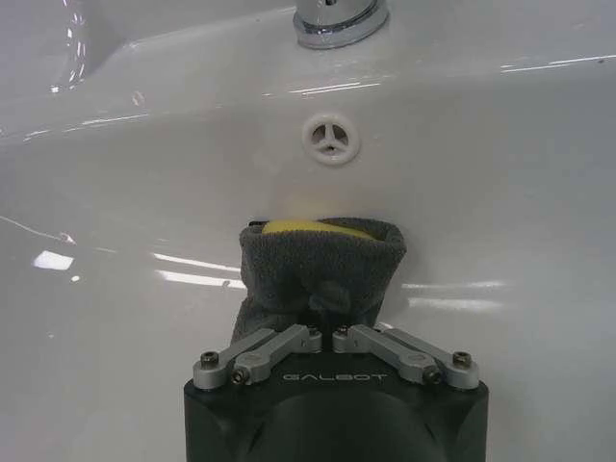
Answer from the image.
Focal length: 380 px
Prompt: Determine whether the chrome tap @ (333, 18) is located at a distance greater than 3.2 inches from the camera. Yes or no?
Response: Yes.

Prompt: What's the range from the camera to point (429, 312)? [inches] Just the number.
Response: 8.2

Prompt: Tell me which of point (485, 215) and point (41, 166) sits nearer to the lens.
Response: point (485, 215)

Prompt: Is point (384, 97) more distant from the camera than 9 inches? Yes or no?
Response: No.

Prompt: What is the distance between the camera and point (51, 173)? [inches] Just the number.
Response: 9.4

